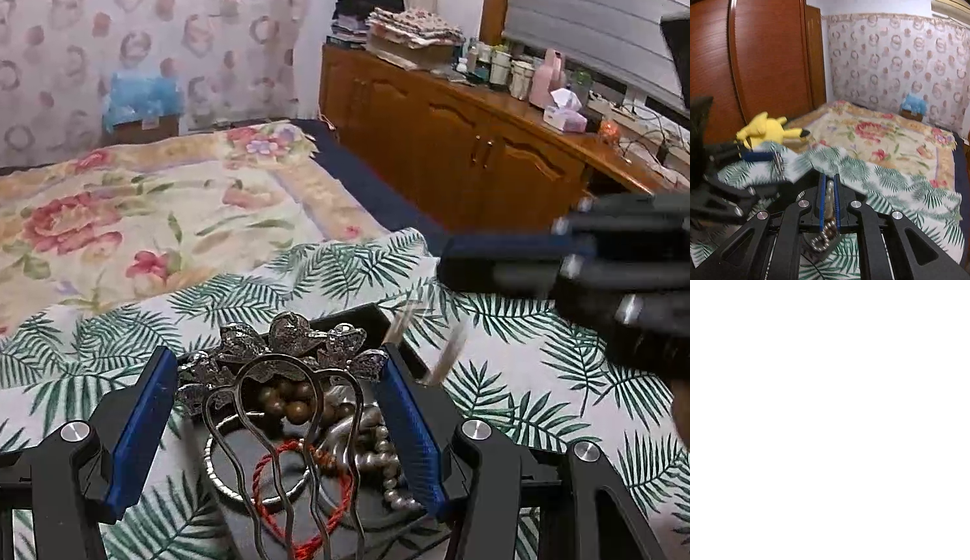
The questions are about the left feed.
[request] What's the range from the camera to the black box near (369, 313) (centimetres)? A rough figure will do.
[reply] approximately 25 centimetres
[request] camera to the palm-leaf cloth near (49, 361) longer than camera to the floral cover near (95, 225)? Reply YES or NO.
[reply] NO
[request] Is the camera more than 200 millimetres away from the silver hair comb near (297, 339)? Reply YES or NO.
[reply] NO
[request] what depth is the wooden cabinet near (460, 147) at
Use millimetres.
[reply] approximately 1431 millimetres
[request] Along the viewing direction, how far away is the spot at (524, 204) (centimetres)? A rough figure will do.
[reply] approximately 126 centimetres
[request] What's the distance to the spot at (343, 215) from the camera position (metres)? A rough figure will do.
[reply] approximately 0.98 metres
